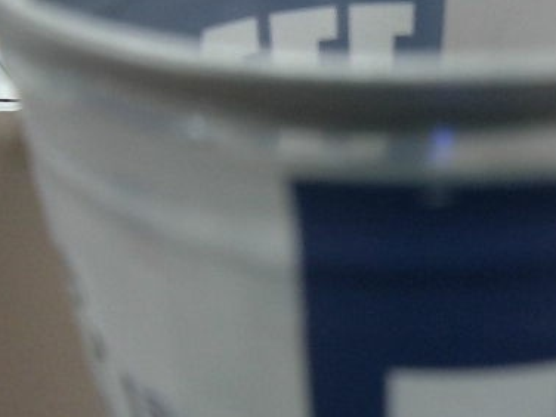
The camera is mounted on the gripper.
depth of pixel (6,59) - 13 centimeters
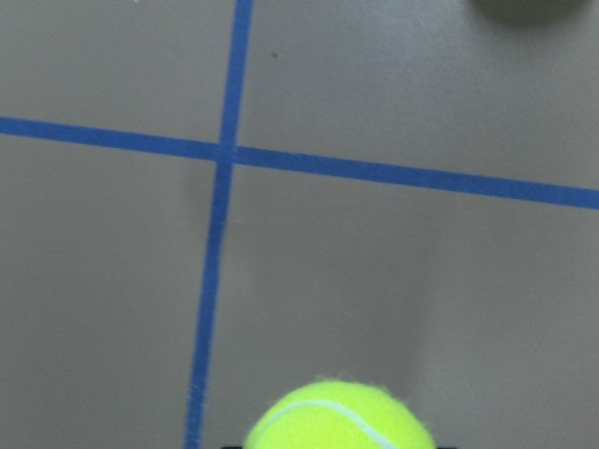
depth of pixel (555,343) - 24 centimeters
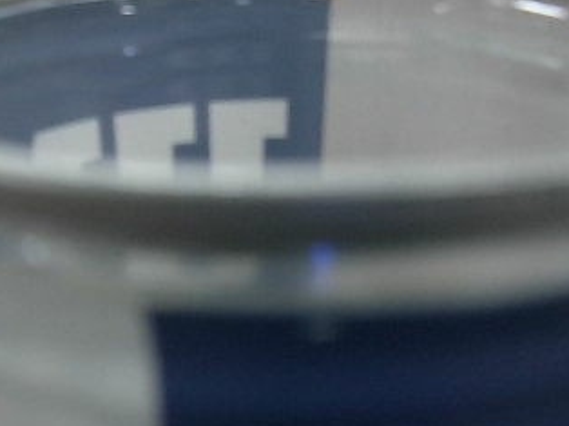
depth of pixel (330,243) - 9 centimeters
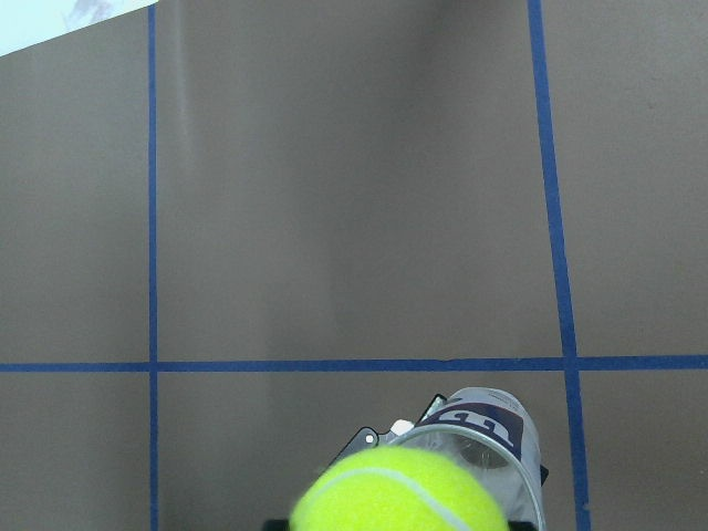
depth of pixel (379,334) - 44 centimeters
